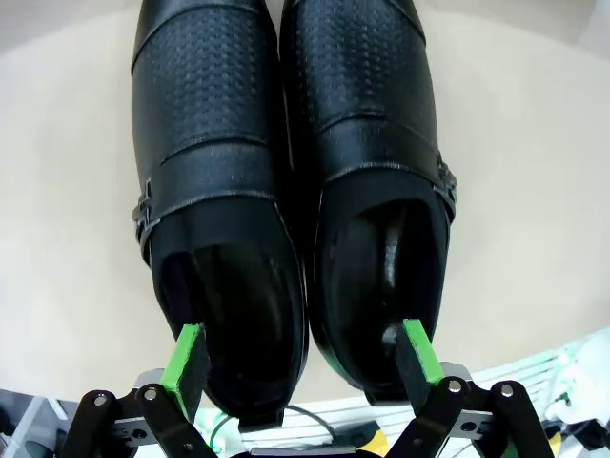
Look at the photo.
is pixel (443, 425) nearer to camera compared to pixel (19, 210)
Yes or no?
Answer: yes
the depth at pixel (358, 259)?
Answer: Roughly 5.4 inches.
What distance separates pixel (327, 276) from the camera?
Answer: 5.5 inches, roughly.
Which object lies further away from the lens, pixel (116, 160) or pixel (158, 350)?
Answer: Pixel (158, 350) is deeper.
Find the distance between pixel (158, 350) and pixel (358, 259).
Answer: Somewhere around 7.7 inches.
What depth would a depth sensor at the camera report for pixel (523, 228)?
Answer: Somewhere near 9.8 inches.
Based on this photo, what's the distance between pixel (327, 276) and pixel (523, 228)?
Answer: Around 8.1 inches, point to point.
